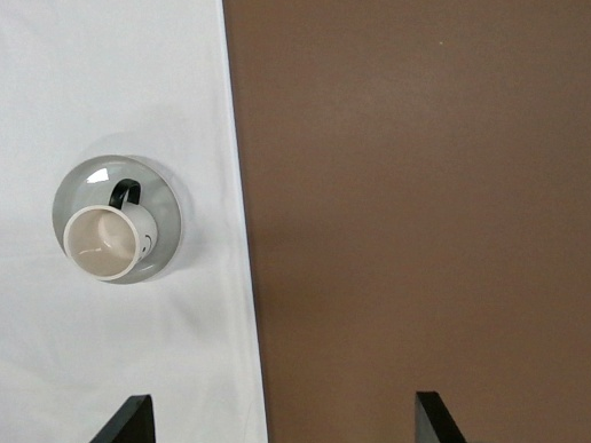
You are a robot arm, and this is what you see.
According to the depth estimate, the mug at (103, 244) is 58.9 centimeters from the camera.
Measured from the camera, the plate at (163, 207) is 63.4 centimeters away.
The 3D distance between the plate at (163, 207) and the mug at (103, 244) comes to 9.3 centimeters.
